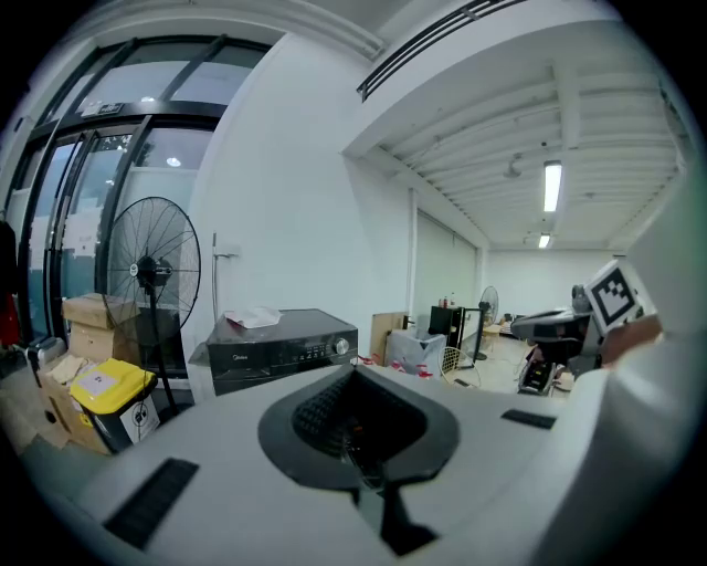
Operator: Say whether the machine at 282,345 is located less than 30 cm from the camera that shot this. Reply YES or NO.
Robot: NO.
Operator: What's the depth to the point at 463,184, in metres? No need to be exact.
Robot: About 2.14 m.
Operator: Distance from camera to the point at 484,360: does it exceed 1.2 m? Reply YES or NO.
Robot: YES.
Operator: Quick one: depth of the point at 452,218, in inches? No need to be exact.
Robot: About 119 in.
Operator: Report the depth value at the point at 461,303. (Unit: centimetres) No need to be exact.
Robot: About 384 cm.
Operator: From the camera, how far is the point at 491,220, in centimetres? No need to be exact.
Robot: About 318 cm.
